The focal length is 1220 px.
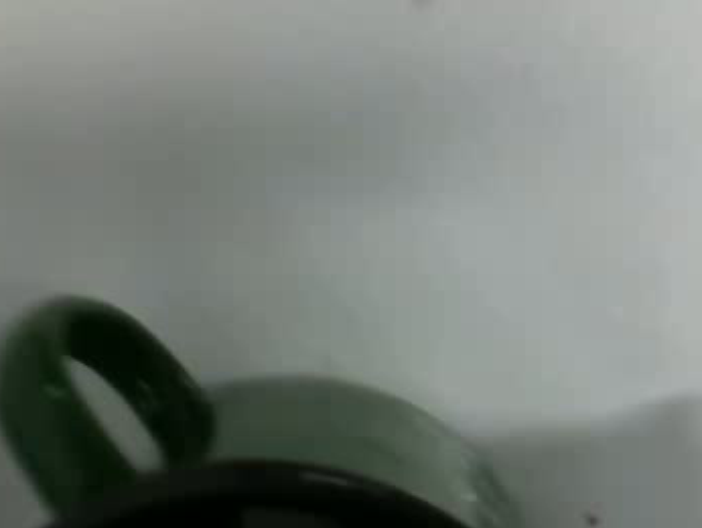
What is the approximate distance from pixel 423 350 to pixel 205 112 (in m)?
0.060

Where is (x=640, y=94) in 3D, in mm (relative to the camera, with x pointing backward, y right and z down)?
(-221, 51, -30)

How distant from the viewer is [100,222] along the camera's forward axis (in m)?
0.229

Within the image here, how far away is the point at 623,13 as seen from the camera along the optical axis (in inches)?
8.61

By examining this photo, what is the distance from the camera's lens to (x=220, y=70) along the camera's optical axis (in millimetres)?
228

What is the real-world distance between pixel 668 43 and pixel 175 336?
10.2 cm

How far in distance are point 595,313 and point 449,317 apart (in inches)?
1.03

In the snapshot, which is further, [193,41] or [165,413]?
[193,41]

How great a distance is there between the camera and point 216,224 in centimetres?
22.8

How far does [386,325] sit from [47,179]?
0.069 metres

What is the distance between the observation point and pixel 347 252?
228 millimetres

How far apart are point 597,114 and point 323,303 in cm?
5.9

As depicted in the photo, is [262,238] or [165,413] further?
[262,238]

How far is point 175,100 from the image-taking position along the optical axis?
0.747 ft

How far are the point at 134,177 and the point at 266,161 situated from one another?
0.081ft

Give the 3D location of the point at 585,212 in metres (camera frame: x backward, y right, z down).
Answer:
(-0.225, 0.042, -0.009)

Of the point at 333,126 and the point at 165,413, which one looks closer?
the point at 165,413

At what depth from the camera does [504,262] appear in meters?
0.226

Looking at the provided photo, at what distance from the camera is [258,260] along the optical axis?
22.8cm

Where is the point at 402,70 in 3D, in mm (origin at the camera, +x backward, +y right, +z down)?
(-225, 9, -35)

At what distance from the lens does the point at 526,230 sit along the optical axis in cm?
22.6
